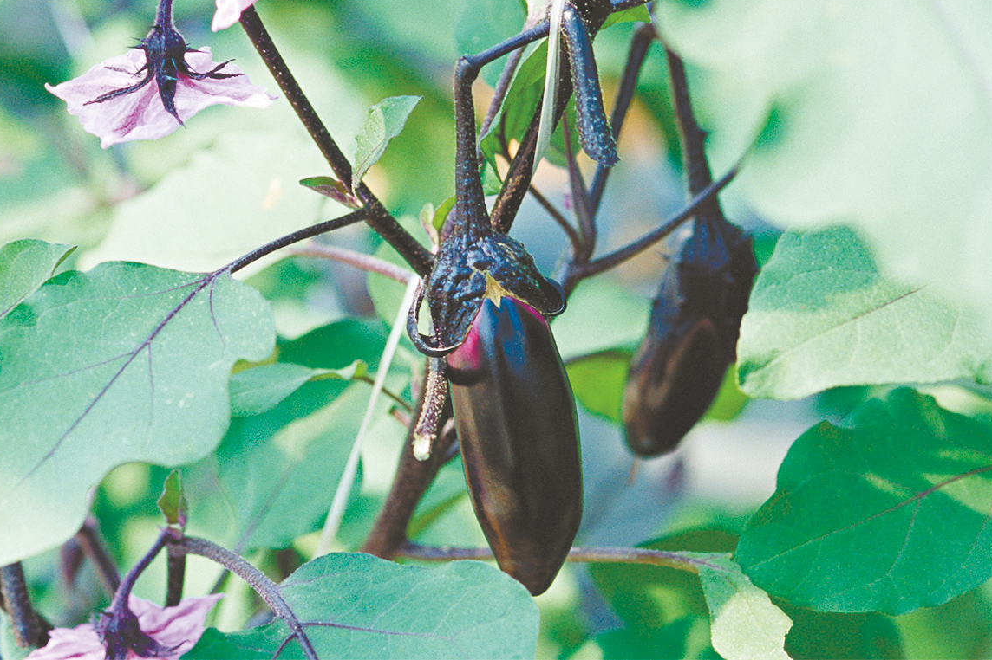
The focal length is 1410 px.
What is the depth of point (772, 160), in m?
0.300
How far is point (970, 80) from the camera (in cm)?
29.1
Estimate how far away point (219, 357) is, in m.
0.371
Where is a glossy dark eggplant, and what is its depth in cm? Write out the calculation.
Position in the image: (518, 439)
Edges: (499, 300), (541, 592)
Size in pixels = √((541 − 499)² + (592 − 300)²) = 295 px
Actual size ≈ 8.0 cm
Depth = focal length × actual size ÷ size in pixels = 1410 × 8.0 ÷ 295 = 38.2 cm
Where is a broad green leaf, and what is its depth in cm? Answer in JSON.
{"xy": [72, 408], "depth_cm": 36.0}
